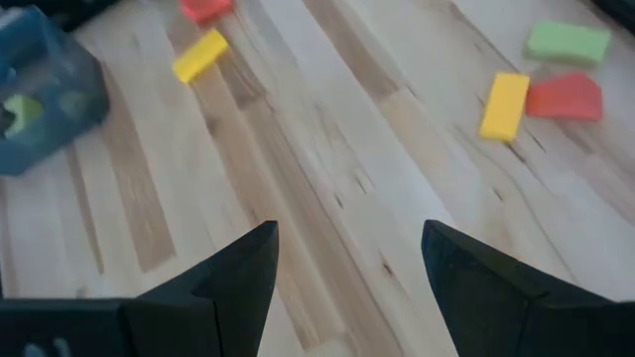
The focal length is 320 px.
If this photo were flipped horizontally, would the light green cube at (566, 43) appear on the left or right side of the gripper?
left
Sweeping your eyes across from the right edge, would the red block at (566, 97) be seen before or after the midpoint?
before
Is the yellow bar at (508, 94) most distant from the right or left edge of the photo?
left
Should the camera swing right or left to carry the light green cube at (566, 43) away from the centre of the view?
left
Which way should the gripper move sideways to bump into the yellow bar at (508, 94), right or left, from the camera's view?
right
